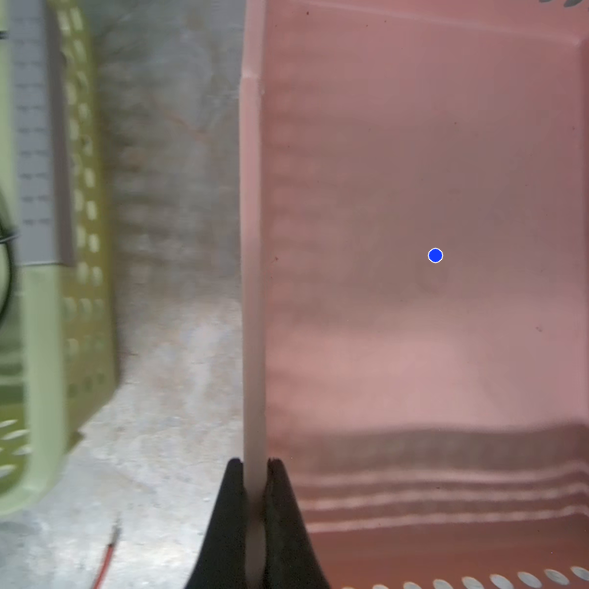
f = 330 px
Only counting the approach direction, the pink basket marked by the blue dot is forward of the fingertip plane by 0.107 metres.
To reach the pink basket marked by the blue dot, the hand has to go right.
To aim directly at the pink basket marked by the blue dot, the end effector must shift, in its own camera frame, up.
